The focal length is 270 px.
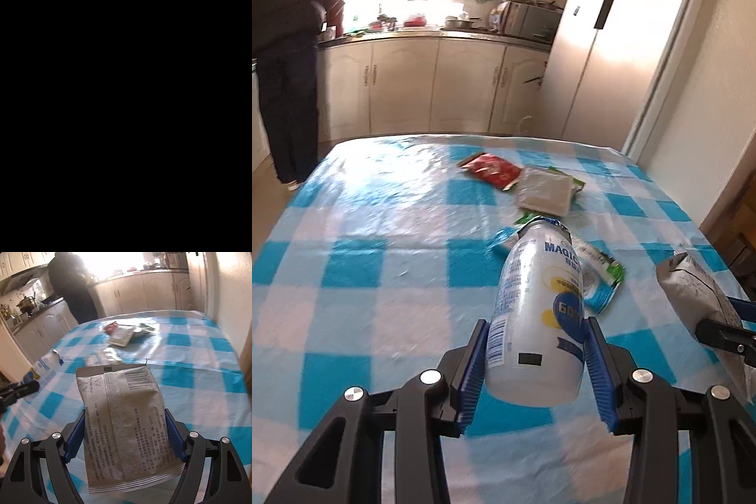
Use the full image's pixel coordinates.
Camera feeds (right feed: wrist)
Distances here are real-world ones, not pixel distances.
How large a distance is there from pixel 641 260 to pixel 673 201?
233 mm

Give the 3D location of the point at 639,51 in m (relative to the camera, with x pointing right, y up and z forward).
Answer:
(0.370, 0.593, 0.543)

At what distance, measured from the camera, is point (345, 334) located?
159 mm

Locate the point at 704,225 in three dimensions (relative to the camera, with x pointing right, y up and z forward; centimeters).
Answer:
(34.4, 4.9, 36.9)

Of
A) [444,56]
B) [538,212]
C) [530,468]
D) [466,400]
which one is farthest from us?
[444,56]

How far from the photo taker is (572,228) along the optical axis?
0.290 m

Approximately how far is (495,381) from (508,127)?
1858mm

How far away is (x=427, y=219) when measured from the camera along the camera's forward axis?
26.1 centimetres

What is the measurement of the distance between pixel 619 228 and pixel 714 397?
0.280 meters

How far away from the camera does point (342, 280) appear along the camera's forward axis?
19.0cm

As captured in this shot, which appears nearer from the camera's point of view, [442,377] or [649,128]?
[442,377]

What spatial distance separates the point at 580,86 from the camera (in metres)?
0.879

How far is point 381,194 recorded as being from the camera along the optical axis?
0.279 metres

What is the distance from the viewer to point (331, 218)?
23.9 centimetres

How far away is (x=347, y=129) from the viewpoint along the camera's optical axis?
140.4 cm

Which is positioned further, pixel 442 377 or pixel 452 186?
pixel 452 186

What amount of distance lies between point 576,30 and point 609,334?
1.243 meters

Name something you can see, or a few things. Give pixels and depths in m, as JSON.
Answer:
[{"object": "red packet", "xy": [493, 171], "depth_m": 0.332}, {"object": "white plastic bottle", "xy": [536, 304], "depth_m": 0.102}, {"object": "green-and-white wrapper", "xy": [597, 273], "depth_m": 0.230}, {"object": "grey pouch", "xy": [545, 190], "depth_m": 0.304}, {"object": "checked table", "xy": [366, 278], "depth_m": 0.197}]
